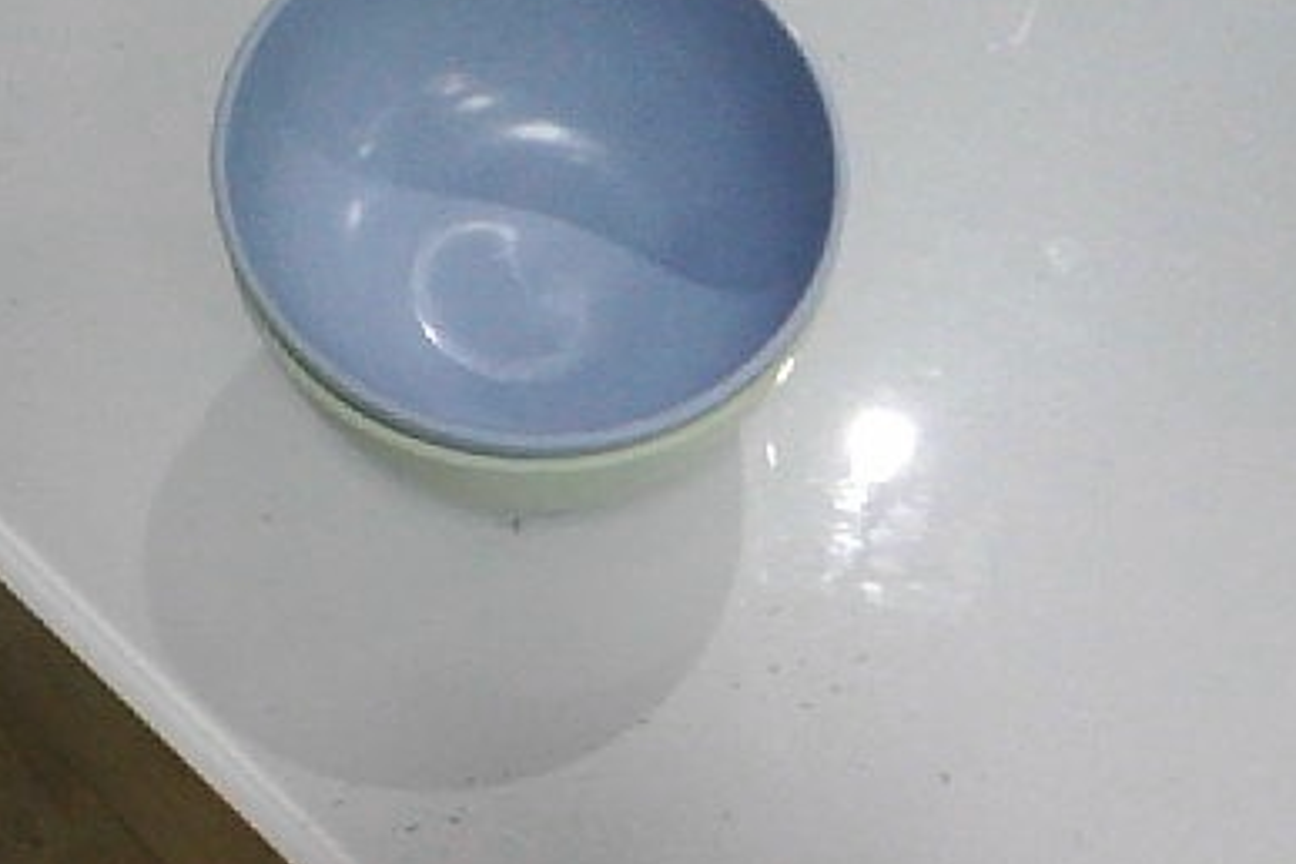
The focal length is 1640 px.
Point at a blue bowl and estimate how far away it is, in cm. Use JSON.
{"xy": [530, 155], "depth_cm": 41.3}
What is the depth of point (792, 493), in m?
0.403
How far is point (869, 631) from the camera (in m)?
0.387
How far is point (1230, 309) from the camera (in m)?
0.429
